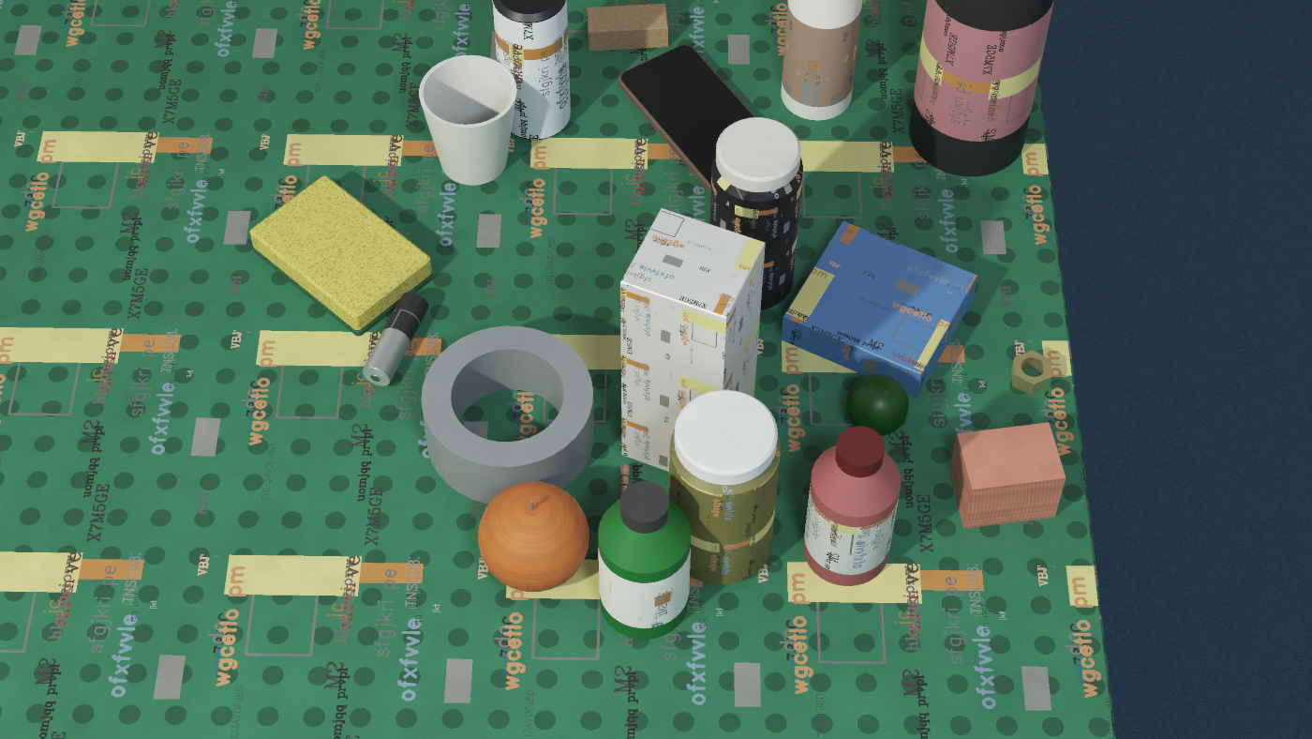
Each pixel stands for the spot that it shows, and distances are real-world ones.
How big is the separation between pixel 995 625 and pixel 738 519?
19.2cm

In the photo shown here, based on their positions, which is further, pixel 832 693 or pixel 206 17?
pixel 206 17

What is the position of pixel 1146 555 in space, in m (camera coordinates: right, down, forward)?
(0.519, 0.197, 2.430)

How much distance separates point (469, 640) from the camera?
148.8 cm

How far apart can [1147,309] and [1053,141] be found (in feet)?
0.876

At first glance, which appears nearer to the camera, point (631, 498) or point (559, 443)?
point (631, 498)

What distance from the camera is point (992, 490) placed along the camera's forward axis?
1506 millimetres

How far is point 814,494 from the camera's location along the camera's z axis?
145.6 cm

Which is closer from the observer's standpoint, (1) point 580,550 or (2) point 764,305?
(1) point 580,550

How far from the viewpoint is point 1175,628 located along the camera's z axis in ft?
7.806

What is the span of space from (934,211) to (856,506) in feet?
1.112

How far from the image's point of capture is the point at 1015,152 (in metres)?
1.719

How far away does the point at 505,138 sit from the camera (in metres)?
1.682

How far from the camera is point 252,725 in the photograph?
57.14 inches

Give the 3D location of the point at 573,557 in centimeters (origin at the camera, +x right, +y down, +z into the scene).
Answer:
(-5.3, 12.1, 147.3)

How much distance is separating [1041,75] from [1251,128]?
26.0 cm

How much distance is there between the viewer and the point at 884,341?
1.593 meters
